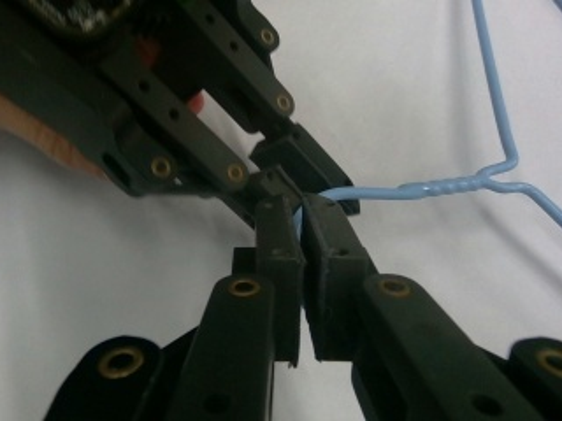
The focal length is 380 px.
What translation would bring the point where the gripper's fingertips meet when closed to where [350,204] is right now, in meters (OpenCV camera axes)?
(0.021, -0.009, 0.020)

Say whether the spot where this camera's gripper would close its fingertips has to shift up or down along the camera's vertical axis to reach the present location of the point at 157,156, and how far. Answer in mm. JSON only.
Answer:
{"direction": "up", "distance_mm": 21}

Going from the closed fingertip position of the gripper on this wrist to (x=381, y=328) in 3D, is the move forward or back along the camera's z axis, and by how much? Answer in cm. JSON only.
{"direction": "back", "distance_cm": 5.1}

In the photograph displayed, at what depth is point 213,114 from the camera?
180mm

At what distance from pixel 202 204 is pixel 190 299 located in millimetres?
40

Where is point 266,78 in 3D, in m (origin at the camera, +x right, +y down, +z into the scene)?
(-0.005, -0.044, 0.127)

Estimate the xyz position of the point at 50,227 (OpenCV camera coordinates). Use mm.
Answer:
(-98, 7, 156)

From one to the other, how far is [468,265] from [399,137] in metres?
0.064

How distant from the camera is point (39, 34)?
0.276 ft

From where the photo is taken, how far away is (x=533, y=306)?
15.3 centimetres

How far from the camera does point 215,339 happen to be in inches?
2.21

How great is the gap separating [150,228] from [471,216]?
136mm

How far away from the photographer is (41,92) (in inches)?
3.46

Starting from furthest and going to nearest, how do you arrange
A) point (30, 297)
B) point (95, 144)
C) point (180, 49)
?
point (30, 297)
point (180, 49)
point (95, 144)

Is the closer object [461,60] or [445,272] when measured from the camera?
[445,272]

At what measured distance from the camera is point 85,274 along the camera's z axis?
150 mm

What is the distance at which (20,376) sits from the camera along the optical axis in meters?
0.135

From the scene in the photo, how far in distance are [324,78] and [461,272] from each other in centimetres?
11.0

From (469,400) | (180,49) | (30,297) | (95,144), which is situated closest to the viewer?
(469,400)

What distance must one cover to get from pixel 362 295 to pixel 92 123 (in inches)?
2.96

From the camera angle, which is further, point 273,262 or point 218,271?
point 218,271

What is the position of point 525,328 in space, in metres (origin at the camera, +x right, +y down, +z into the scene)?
(0.093, 0.045, 0.150)

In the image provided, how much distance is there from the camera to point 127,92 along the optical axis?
0.320 ft

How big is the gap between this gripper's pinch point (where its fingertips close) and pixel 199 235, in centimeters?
5.8

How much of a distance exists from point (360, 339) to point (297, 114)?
13.0cm

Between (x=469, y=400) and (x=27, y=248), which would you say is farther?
(x=27, y=248)

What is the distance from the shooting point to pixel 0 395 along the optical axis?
0.432 ft
